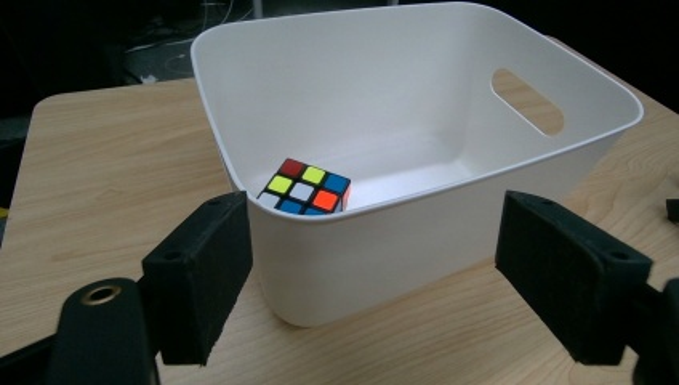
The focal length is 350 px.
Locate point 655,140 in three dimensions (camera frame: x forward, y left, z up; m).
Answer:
(0.454, -0.415, 0.069)

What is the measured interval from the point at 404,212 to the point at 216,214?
0.312 ft

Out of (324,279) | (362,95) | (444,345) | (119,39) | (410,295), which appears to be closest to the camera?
(324,279)

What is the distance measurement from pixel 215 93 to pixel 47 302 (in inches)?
7.72

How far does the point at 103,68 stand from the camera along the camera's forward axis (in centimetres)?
129.2

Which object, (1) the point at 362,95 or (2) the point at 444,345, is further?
(1) the point at 362,95

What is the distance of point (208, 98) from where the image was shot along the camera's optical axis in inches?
9.11

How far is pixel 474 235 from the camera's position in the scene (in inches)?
8.92

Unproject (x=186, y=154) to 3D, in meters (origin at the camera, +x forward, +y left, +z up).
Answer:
(0.363, 0.160, 0.040)

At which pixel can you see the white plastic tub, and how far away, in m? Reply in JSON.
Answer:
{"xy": [401, 241], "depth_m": 0.184}

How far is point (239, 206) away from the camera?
9.0cm

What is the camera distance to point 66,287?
0.854 feet

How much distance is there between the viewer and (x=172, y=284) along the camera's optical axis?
6.6cm

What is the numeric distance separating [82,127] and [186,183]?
0.151 m

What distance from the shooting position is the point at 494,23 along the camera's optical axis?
30.6 cm

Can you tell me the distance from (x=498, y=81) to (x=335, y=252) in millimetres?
469

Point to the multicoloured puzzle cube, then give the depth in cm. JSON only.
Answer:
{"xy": [306, 188], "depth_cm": 26.2}

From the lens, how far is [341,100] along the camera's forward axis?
0.331 m

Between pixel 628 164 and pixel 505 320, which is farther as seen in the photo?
pixel 628 164
